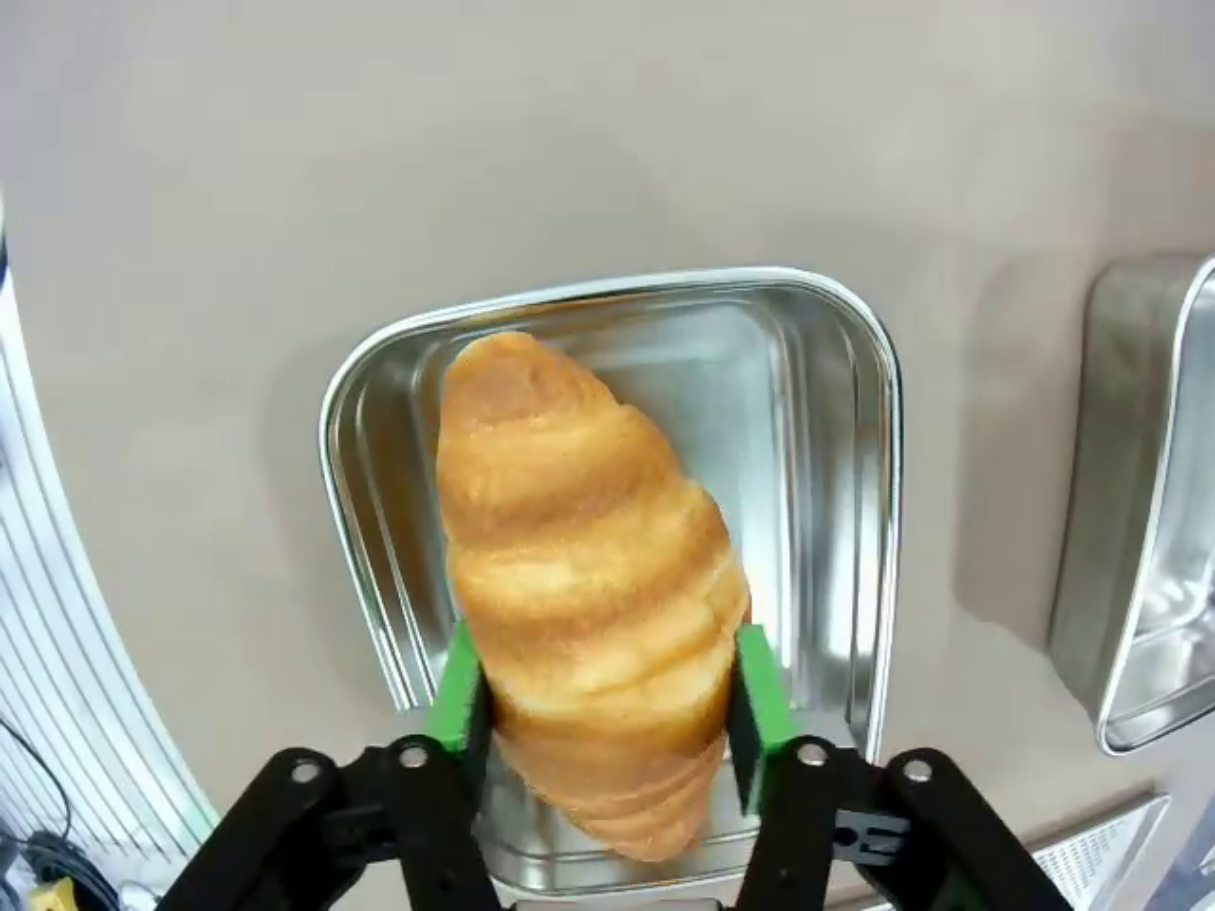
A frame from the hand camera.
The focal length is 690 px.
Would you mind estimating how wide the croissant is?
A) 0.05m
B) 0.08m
A
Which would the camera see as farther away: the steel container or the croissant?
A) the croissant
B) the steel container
B
